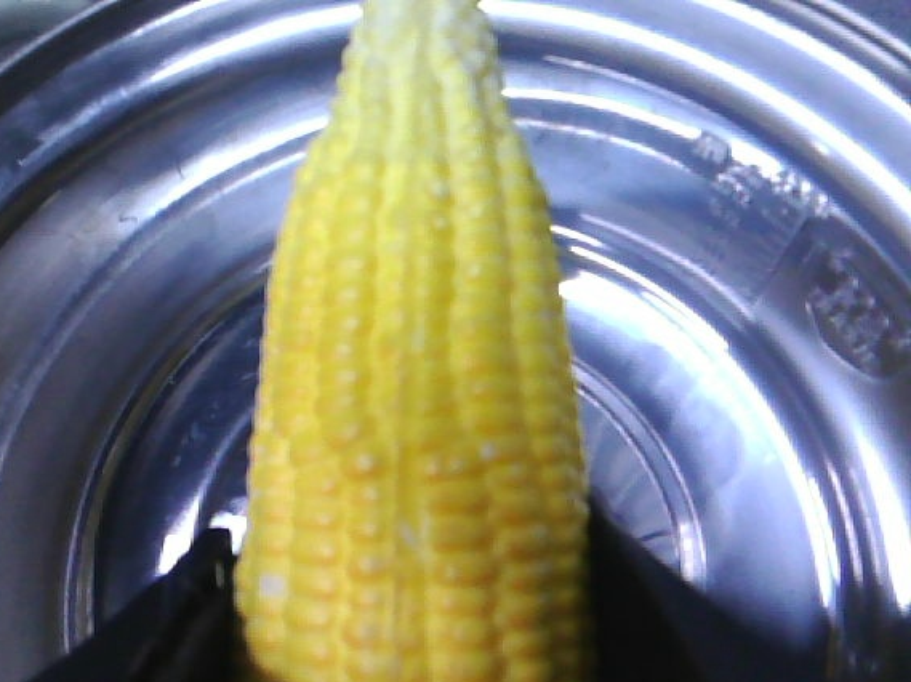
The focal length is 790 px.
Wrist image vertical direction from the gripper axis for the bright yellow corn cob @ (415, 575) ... up
